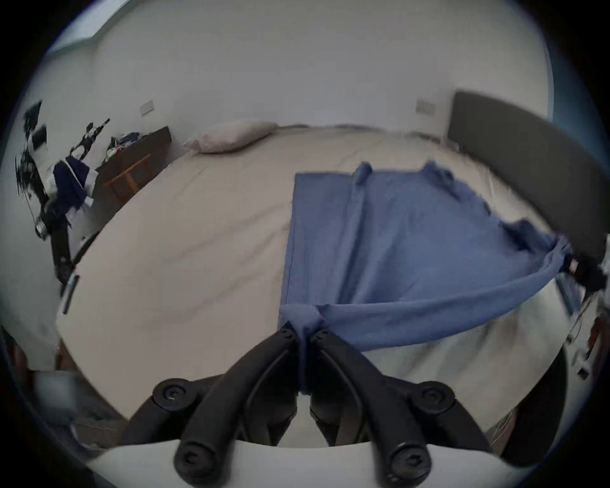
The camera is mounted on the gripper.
**Estimate depth: the spot at column 350, row 378. Use a full sentence.**
Measured from the camera, the spot at column 350, row 378 is 55 millimetres away.

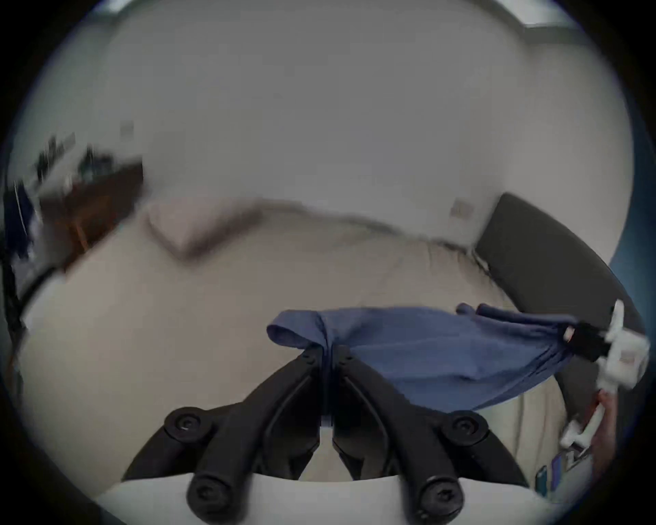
**Estimate depth: the spot at column 414, row 255. Use a full sentence.**
Measured from the camera, the spot at column 414, row 255 is 781 millimetres away.

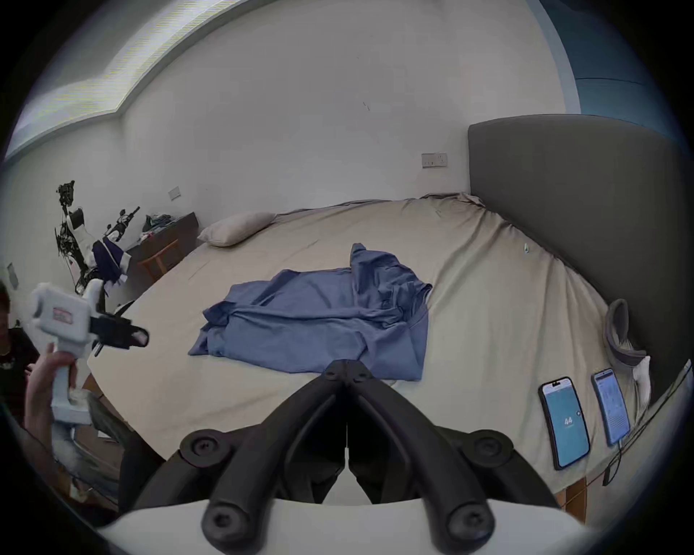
**Estimate depth: the spot at column 258, row 216. Use a full sentence.**
Measured from the camera, the spot at column 258, row 216 is 1165 millimetres away.

